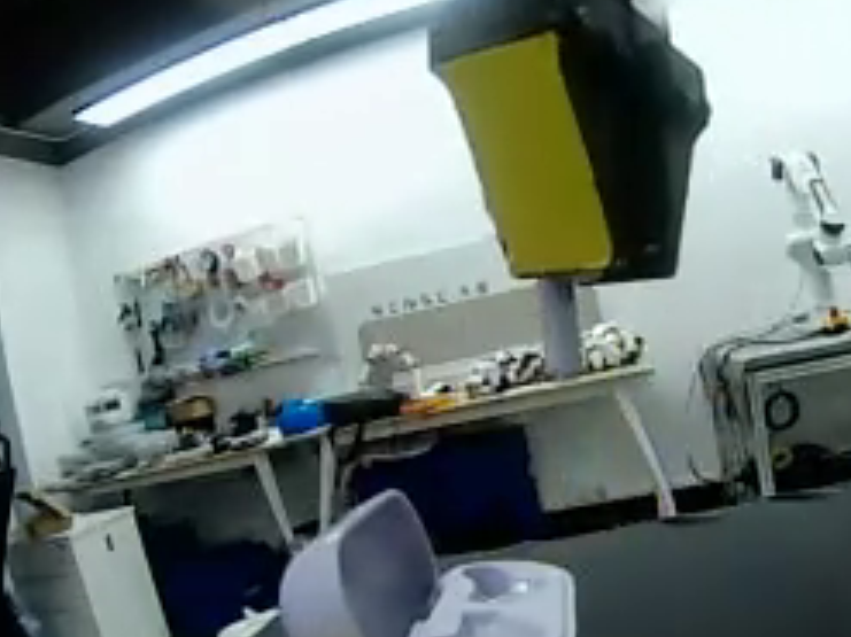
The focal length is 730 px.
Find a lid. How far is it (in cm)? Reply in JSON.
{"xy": [360, 583], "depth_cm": 10.4}
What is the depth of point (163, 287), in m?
3.301
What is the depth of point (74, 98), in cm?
290.2
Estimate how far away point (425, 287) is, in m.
3.123
